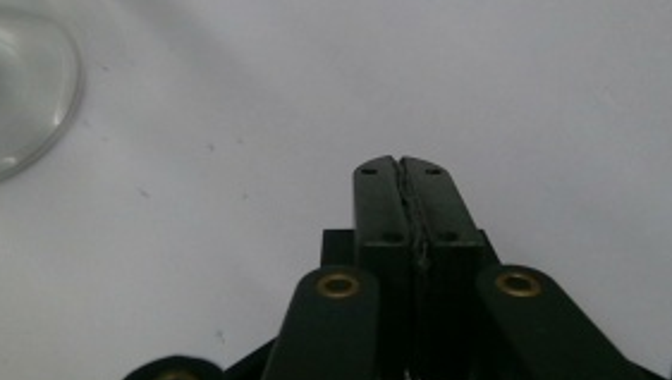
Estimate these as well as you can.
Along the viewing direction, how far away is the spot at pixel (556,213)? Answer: About 7.0 in from the camera.
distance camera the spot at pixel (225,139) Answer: I'd estimate 7.2 in.
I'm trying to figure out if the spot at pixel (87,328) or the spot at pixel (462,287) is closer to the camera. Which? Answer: The spot at pixel (462,287) is closer to the camera.
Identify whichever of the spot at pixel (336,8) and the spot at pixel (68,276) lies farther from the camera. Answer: The spot at pixel (336,8) is the farther one.
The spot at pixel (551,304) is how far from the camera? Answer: Maybe 2.5 in.
